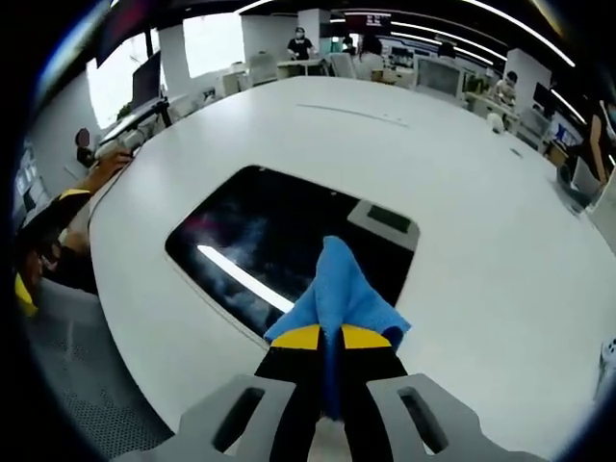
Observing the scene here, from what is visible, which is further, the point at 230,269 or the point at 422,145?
the point at 422,145

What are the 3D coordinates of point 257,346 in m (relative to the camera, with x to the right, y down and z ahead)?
(-0.043, 0.078, 0.123)

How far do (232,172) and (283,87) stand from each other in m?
0.682

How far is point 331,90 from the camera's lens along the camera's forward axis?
58.0cm

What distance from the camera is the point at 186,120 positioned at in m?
0.512

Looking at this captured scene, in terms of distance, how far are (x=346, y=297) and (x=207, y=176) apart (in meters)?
0.258

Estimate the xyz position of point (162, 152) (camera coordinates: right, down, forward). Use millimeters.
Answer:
(-379, -202, 353)

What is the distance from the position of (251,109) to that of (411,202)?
0.500 meters

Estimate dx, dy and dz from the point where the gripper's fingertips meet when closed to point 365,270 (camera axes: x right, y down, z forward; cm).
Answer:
(2.5, -2.8, 2.6)

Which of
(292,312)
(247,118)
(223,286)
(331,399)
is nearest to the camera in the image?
(331,399)

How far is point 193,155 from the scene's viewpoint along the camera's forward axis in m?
0.309

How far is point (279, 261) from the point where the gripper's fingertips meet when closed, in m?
0.065

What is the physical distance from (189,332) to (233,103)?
720 mm

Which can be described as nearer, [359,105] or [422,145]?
[422,145]

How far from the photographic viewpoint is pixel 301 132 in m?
0.329

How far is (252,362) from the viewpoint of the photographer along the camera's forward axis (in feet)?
0.380

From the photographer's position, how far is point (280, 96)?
549mm

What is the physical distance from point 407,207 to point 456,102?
1787 mm

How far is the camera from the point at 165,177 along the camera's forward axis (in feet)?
0.888

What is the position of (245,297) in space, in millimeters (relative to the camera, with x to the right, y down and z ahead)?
(-55, 47, 142)

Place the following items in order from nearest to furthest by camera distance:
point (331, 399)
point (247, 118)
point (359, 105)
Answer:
1. point (331, 399)
2. point (247, 118)
3. point (359, 105)

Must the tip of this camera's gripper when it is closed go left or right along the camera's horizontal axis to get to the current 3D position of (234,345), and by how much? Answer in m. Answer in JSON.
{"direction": "left", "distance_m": 0.072}

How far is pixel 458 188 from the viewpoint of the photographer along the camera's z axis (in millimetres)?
230

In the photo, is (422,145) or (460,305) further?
(422,145)

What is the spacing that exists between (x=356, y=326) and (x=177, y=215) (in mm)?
236

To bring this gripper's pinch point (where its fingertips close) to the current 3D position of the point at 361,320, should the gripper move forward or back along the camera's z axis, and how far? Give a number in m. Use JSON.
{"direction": "back", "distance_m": 0.020}

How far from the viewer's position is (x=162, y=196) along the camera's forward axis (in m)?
0.236
